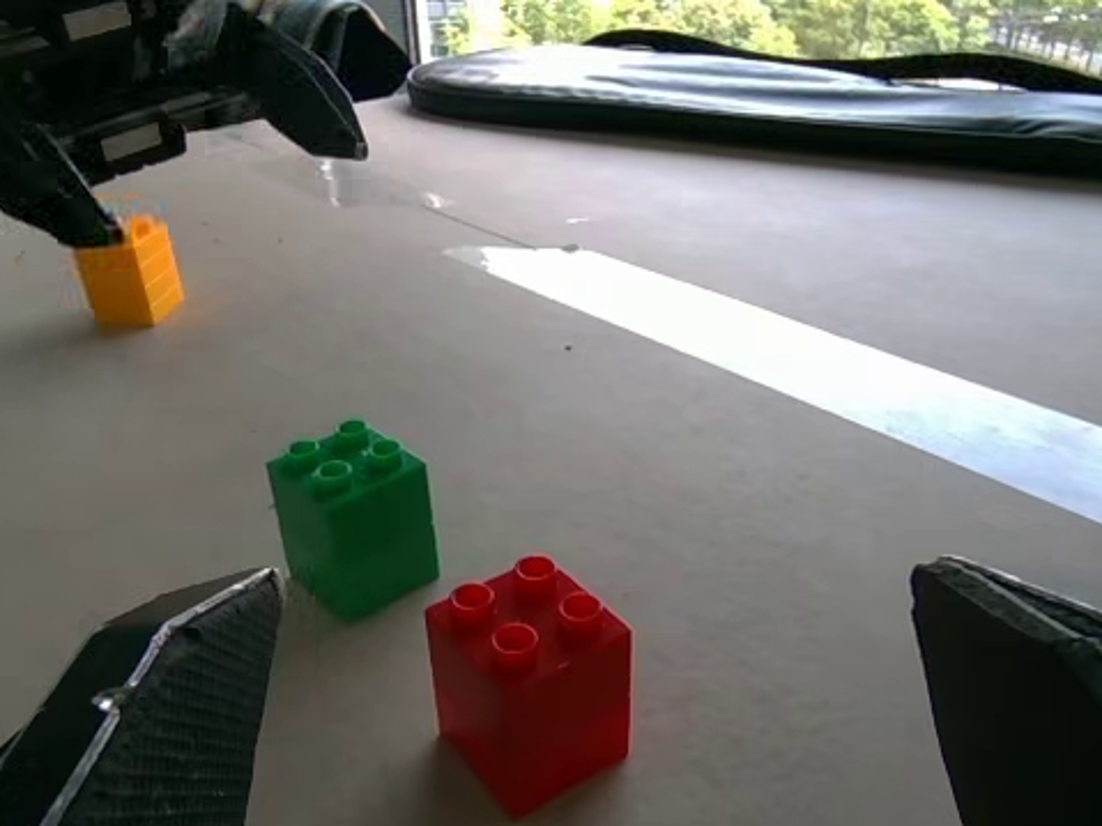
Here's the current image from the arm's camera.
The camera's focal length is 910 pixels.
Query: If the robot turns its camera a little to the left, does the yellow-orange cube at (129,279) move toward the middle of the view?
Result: yes
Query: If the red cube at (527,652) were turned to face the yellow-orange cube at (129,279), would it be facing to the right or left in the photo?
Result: left
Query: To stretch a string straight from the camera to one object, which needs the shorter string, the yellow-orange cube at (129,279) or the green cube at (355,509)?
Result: the green cube
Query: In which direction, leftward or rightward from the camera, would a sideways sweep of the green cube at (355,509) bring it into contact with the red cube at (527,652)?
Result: rightward
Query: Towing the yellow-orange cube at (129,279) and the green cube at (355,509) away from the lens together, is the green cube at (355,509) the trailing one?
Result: yes
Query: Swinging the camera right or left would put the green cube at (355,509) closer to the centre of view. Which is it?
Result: left
